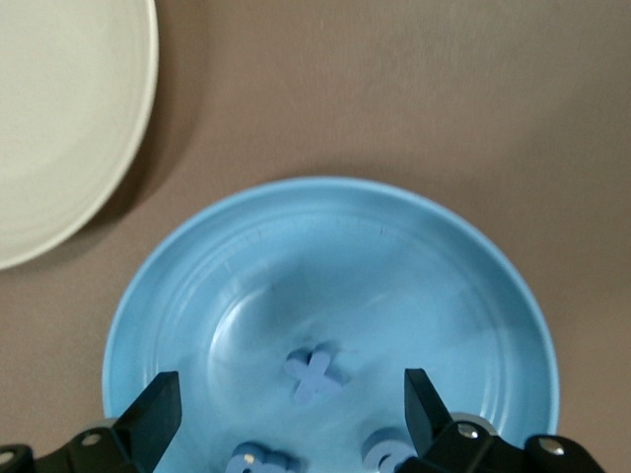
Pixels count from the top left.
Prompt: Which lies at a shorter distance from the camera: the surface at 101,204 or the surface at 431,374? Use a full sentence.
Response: When the surface at 101,204 and the surface at 431,374 are compared by distance to the camera, the closer is the surface at 101,204.

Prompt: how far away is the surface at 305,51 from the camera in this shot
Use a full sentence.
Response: The surface at 305,51 has a depth from the camera of 17.0 cm.

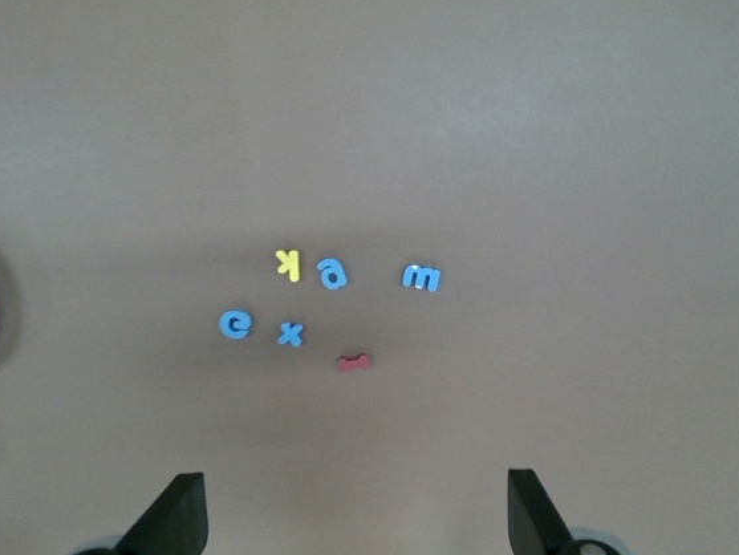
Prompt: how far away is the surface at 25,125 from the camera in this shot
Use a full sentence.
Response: The surface at 25,125 has a depth from the camera of 53.6 cm.

